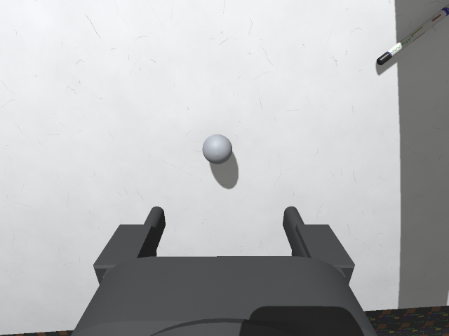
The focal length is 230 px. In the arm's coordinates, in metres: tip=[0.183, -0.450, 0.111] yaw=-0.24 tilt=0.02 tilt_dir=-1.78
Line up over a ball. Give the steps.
Ball: pixel (217, 149)
Where the gripper would land: (224, 156)
Error right in the image: about -0.007 m
Error up in the image: about 0.009 m
Image right, in the arm's axes = (cos(yaw), sin(yaw)) = (cos(-0.24), sin(-0.24)) = (0.971, -0.238)
Image up, in the arm's axes = (-sin(yaw), cos(yaw)) = (0.238, 0.971)
Move = error right * image right + error up * image up = -0.007 * (0.971, -0.238) + 0.009 * (0.238, 0.971) = (-0.005, 0.010) m
Target = tip + move = (0.183, -0.450) + (-0.005, 0.010) = (0.178, -0.440) m
Length of the move = sqrt((-0.005)^2 + 0.010^2) = 0.011 m
Lined up already (within 0.02 m)? 0.011 < 0.02, so yes
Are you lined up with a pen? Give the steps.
Pen: pixel (414, 35)
Where the gripper would land: (224, 156)
Error right in the image: about 0.199 m
Error up in the image: about 0.126 m
Image right, in the arm's axes = (cos(yaw), sin(yaw)) = (cos(-0.24), sin(-0.24)) = (0.971, -0.238)
Image up, in the arm's axes = (-sin(yaw), cos(yaw)) = (0.238, 0.971)
Move = error right * image right + error up * image up = 0.199 * (0.971, -0.238) + 0.126 * (0.238, 0.971) = (0.223, 0.075) m
Target = tip + move = (0.183, -0.450) + (0.223, 0.075) = (0.406, -0.375) m
Length of the move = sqrt(0.223^2 + 0.075^2) = 0.235 m
Lined up (within 0.02 m)? 0.235 >= 0.02, so no
